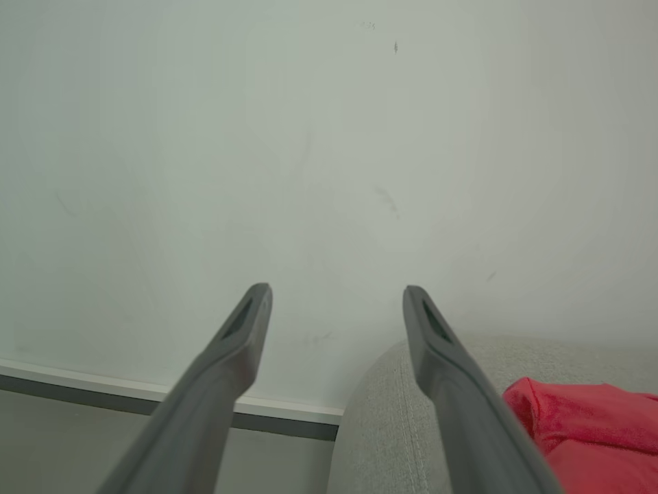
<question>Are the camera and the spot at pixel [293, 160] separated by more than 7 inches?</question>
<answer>Yep.</answer>
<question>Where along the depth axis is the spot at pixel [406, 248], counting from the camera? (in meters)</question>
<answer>0.439 meters.</answer>
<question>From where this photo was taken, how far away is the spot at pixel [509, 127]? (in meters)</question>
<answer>0.380 meters.</answer>
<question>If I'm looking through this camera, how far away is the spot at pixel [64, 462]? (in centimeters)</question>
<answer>46.1 centimeters.</answer>
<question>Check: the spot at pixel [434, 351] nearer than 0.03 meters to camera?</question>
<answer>Nope.</answer>
